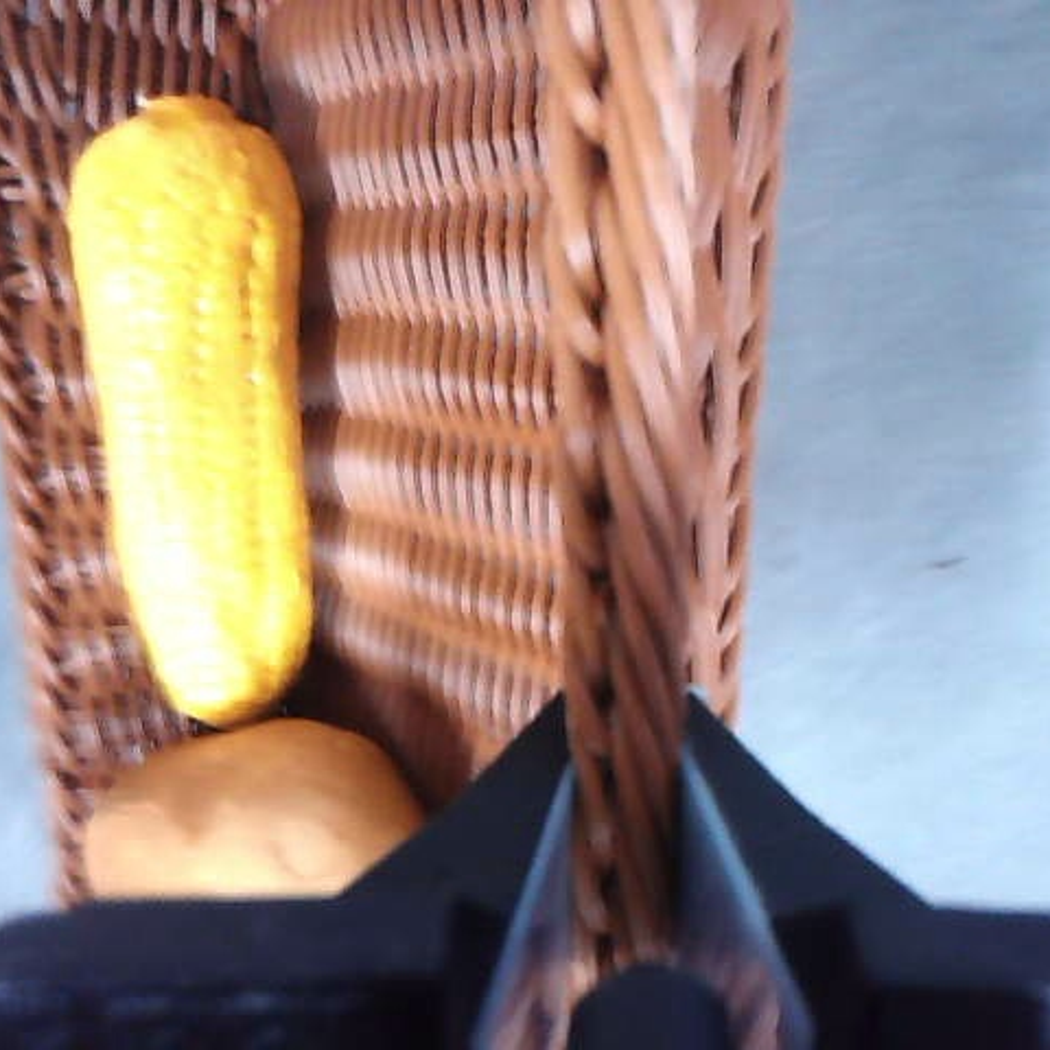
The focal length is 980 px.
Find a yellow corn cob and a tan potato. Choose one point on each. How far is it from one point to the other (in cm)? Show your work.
Yellow corn cob: at (184, 206), depth ≈ 20.0 cm
Tan potato: at (281, 808), depth ≈ 19.7 cm
Gap across the image ≈ 12.3 cm
Depth gap = 20.0 − 19.7 = 0.3 cm
Total distance = √(gap across the image² + depth gap²) = √(12.3² + 0.3²) = 12.3 cm
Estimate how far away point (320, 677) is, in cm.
23.2
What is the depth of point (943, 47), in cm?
31.3
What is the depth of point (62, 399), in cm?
23.4
